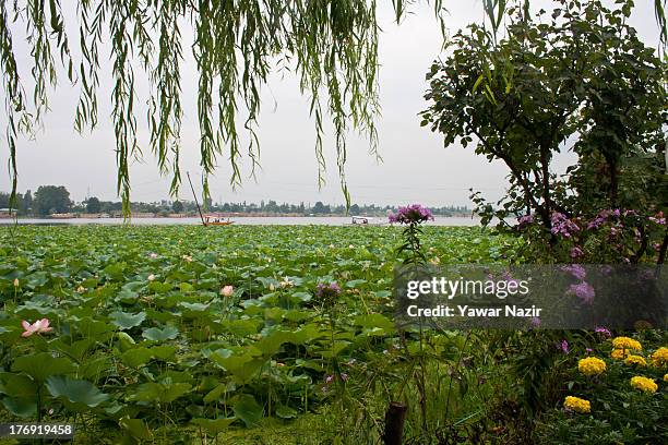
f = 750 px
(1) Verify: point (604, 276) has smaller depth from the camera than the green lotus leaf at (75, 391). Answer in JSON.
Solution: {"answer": false}
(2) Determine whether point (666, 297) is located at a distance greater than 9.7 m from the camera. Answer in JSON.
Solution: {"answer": false}
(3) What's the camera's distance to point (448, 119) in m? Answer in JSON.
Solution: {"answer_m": 6.68}
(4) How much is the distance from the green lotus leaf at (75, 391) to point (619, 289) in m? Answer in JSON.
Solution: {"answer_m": 4.41}
